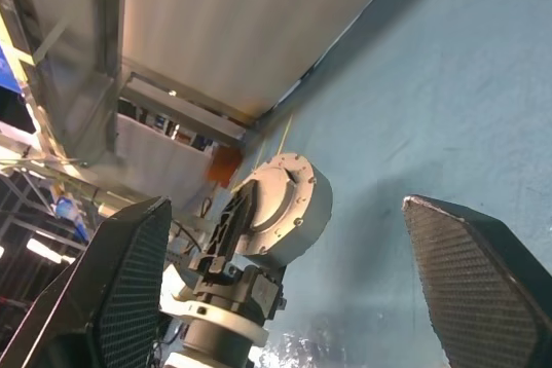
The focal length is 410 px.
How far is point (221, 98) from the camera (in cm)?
99.9
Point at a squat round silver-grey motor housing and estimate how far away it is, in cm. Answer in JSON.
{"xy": [294, 193], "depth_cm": 28.2}
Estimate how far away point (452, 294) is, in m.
0.081
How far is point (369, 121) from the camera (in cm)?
46.9
